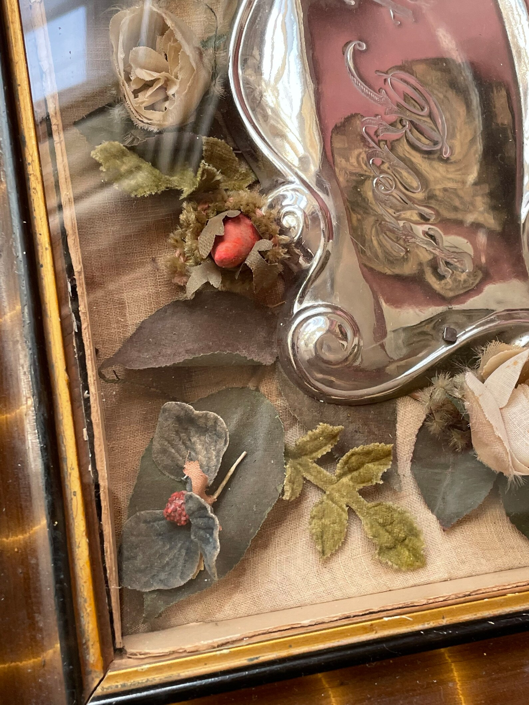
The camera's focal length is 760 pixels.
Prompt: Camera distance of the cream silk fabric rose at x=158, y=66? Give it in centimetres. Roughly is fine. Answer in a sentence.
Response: Its depth is about 22 cm.

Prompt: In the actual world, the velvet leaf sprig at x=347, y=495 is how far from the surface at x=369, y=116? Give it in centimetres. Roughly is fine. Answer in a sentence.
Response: I'd say 12 cm.

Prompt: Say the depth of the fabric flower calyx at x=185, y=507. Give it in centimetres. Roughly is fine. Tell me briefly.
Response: Maybe 20 cm.

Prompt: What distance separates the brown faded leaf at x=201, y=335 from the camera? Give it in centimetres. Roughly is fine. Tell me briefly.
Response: 21 cm.

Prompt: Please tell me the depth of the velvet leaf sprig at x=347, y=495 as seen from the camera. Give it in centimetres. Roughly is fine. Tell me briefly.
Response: Close to 22 cm.

